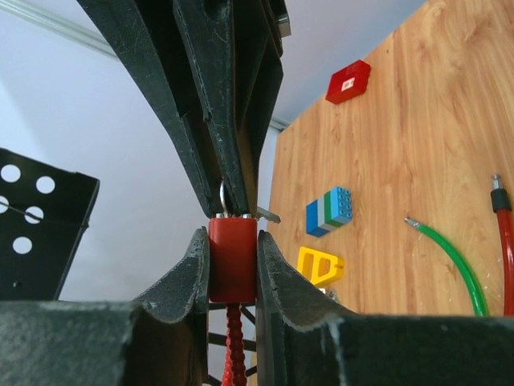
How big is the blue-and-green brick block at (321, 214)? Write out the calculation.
True span ≈ 10.2 cm
Edge pixels: (306, 222), (351, 200)
Span in pixels = √((351 - 306)² + (222 - 200)²) = 50 px
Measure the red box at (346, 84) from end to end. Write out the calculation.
True span ≈ 10.5 cm
Edge pixels: (326, 96), (369, 71)
Span in pixels = √((369 - 326)² + (96 - 71)²) = 50 px
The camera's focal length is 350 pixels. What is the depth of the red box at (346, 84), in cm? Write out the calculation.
Distance from the camera = focal length · true span / span in pixels = 350 · 10.5 / 50 = 73.5 cm
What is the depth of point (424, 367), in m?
0.032
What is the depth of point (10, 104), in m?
0.770
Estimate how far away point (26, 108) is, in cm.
78.2
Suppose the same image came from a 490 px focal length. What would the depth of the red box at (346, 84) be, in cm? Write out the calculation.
Distance from the camera = focal length · true span / span in pixels = 490 · 10.5 / 50 = 102.9 cm
